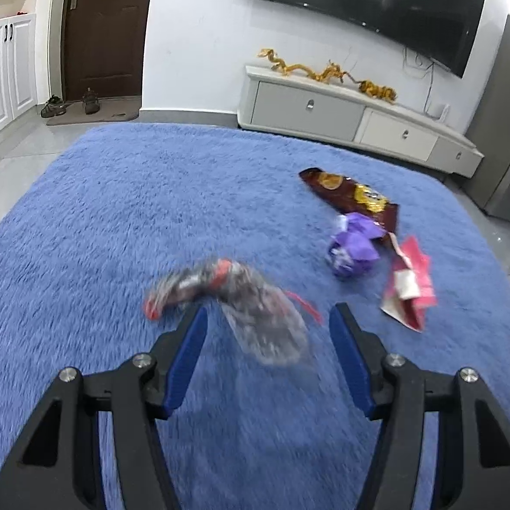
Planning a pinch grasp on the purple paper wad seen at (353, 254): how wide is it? Probably around 3.5 centimeters.
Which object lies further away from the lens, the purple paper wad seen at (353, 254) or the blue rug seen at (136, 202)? Probably the blue rug.
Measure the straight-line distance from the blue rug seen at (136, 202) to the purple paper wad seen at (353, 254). My estimate is 18.4 centimeters.
